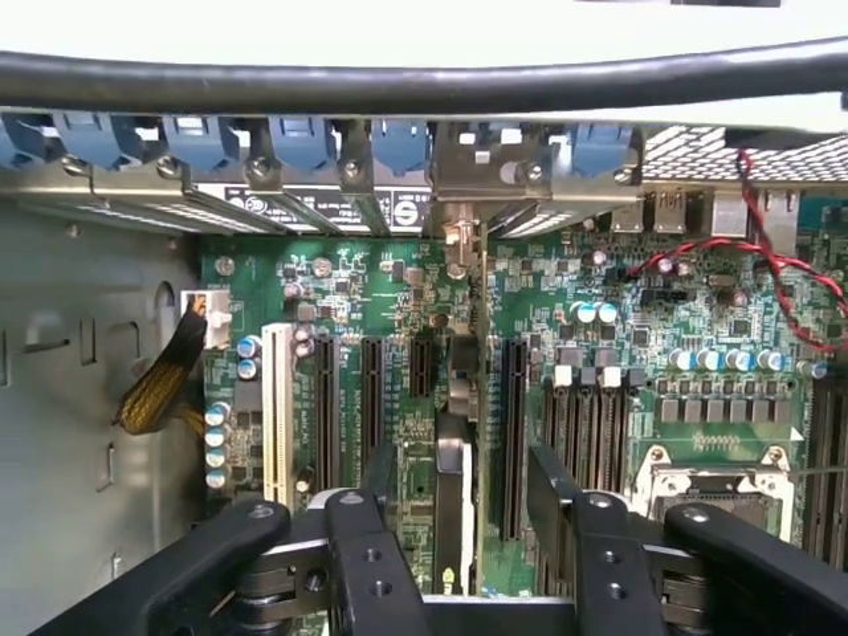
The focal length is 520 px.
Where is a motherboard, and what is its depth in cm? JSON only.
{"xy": [667, 380], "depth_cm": 23.2}
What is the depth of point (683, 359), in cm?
22.6
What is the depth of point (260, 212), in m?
0.160
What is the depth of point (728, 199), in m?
0.200
